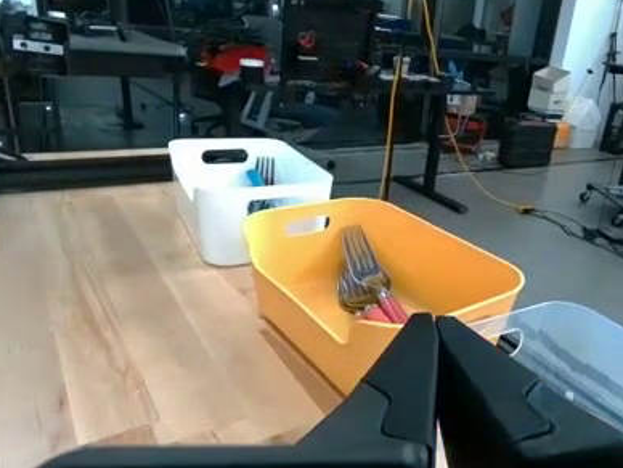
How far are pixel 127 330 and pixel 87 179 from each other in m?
0.367

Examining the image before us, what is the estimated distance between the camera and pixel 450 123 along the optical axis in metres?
4.143

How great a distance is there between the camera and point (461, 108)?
4.129 m

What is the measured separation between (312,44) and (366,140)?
183.7cm

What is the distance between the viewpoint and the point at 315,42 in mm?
2363

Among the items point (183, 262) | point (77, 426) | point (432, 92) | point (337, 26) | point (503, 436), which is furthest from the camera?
point (432, 92)

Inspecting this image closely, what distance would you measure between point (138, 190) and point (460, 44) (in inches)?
189.97

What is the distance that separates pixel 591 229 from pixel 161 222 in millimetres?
3165

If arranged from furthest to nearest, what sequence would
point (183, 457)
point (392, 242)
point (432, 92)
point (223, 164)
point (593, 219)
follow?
point (593, 219) > point (432, 92) > point (223, 164) > point (392, 242) > point (183, 457)

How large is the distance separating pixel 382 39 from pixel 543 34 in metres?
3.357

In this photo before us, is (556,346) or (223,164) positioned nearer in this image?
(556,346)

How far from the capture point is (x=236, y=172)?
2.227 feet

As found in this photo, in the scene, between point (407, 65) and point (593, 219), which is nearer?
point (407, 65)

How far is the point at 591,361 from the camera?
29.7cm

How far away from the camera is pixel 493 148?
451.4cm

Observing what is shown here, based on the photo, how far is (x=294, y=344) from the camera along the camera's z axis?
0.406 meters

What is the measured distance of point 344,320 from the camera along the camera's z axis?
1.433 feet

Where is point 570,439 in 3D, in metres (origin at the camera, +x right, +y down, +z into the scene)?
(0.029, 0.023, 0.054)

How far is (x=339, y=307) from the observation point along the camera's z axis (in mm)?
454

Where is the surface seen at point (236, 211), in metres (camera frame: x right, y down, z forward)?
(-0.066, -0.021, 0.498)

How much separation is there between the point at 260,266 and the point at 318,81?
2.143 m

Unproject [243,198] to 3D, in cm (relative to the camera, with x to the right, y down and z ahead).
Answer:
(-6.0, -3.2, 49.4)

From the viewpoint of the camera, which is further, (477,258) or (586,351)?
(477,258)
